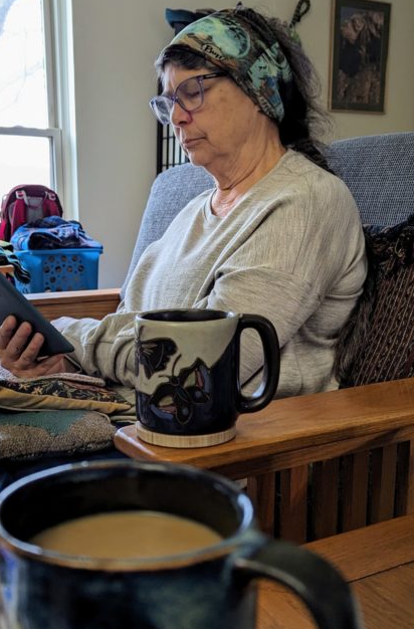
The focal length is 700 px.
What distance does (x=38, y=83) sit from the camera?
10.9 ft

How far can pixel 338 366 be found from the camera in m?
1.13

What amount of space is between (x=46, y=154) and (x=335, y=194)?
8.49 feet

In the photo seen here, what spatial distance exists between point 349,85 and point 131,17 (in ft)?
4.38

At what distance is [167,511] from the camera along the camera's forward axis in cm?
31

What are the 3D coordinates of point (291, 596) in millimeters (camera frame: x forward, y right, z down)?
(562, 69, 230)

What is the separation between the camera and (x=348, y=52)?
3.97 meters

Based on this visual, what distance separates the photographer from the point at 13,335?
112cm

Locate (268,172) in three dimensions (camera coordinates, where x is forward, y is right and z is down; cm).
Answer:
(118, 10, -23)

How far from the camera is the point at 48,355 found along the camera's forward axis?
1149 mm

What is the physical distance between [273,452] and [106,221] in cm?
279

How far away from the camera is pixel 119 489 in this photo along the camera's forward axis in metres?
0.32

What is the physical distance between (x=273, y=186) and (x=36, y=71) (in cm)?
255

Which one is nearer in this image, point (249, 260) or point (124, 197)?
point (249, 260)

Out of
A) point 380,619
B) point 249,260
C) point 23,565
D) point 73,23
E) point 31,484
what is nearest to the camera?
point 23,565

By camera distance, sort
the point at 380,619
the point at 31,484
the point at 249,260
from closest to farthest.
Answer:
the point at 31,484
the point at 380,619
the point at 249,260

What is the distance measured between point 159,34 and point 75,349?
8.59ft

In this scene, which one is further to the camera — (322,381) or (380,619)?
(322,381)

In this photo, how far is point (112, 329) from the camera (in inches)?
44.7

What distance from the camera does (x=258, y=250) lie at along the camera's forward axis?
3.27ft

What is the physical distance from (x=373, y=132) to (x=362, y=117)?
114mm

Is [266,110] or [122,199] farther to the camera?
[122,199]

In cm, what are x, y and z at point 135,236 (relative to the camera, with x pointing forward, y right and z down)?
(345, -35, -38)
